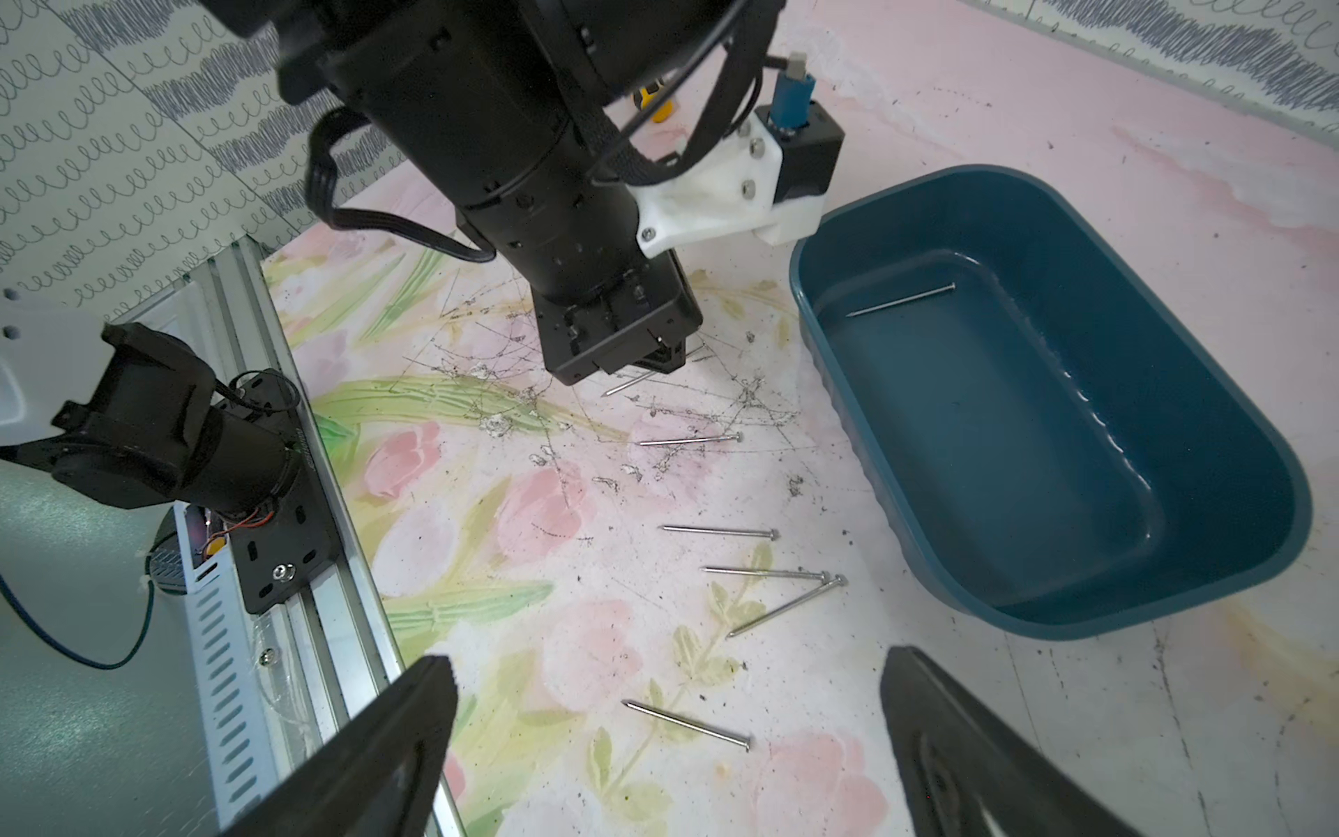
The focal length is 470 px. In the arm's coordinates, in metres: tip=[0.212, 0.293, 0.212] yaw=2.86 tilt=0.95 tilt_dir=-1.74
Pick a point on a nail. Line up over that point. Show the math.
Nail: at (708, 730)
Spot straight below the gripper: (718, 673)
Gap right in the picture: about -0.006 m
Gap up in the picture: about -0.027 m
Picture right, in the arm's axes = (cos(yaw), sin(yaw)) = (cos(2.86), sin(2.86)) = (-0.961, 0.278)
Picture up, in the arm's axes = (-sin(yaw), cos(yaw)) = (-0.278, -0.961)
Move = gap right * picture right + gap up * picture up = -0.006 * (-0.961, 0.278) + (-0.027) * (-0.278, -0.961) = (0.013, 0.024) m
Goal = tip + move = (0.212, 0.293) + (0.013, 0.024) = (0.225, 0.317) m
Distance to move = sqrt(0.013^2 + 0.024^2) = 0.027 m
Lined up to begin with (within 0.02 m)? 0.027 >= 0.02, so no
